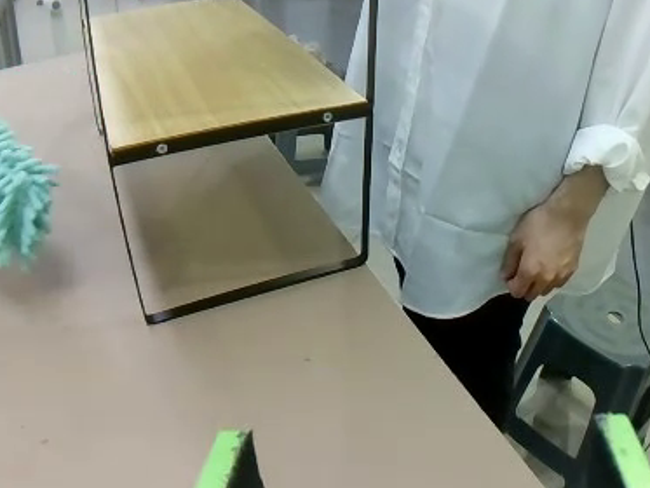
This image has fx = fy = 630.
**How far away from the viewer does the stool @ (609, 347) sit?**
114.4 centimetres

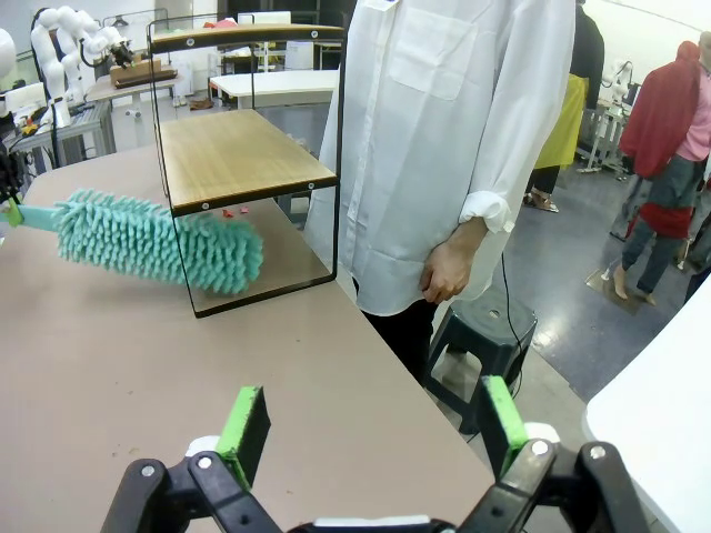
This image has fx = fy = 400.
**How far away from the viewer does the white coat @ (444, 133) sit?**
59.5 centimetres

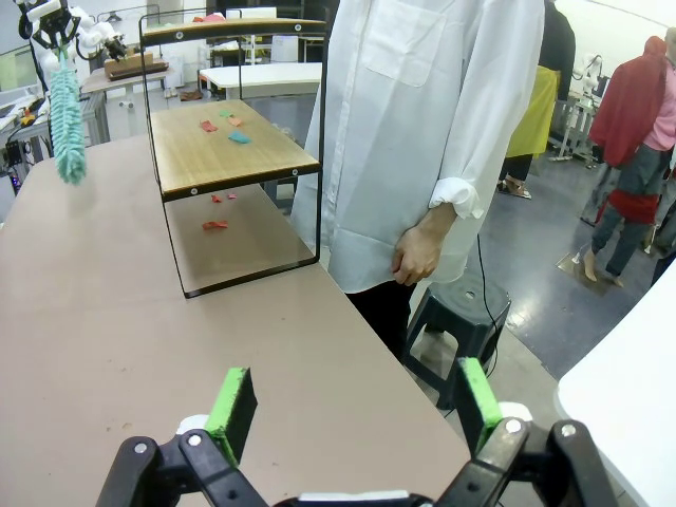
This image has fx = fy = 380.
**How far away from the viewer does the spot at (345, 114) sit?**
62.1 centimetres

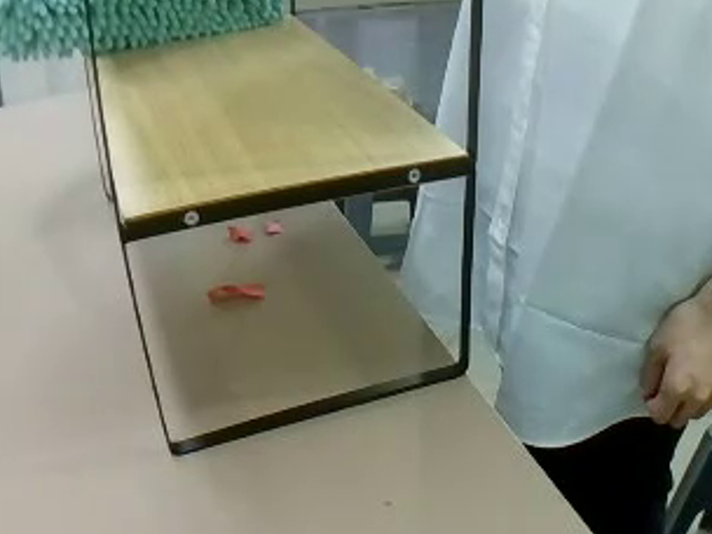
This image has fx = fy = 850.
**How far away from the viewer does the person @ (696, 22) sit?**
56.8 centimetres

